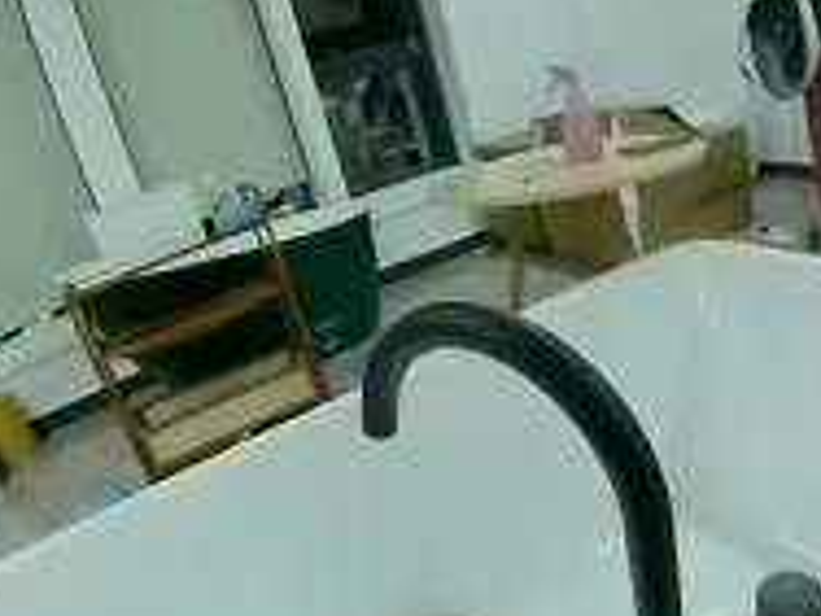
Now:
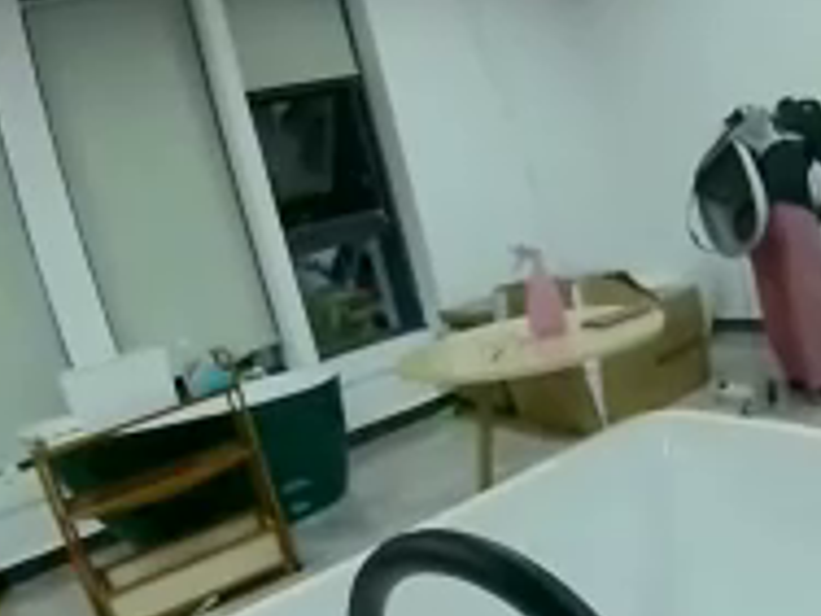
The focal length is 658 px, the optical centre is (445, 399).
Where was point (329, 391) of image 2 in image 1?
[359, 226]
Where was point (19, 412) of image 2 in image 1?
[50, 258]
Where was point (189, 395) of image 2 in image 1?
[217, 232]
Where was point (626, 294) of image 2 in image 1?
[667, 126]
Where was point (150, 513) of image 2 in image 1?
[183, 352]
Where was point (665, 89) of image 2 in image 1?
out of view
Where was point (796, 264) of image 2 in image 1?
out of view
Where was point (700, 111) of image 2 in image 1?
out of view
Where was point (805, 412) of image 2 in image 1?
out of view
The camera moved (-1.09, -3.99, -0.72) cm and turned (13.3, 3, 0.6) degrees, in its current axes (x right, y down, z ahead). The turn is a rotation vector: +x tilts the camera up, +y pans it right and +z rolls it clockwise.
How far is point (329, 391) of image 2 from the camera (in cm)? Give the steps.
Match in image 1: (359, 226)
Lens distortion: small
With the camera's turn undone = (359, 226) rotated by (-13.3, -3, -0.6) degrees = (326, 383)
Shift in y = 383 − 391 = -8 px, too small to triangulate
Estimated depth ≈ 260.9 cm
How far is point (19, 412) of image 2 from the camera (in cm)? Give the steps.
Match in image 1: (50, 258)
Lens distortion: too large to triangulate
Estimated depth ≈ 263.8 cm
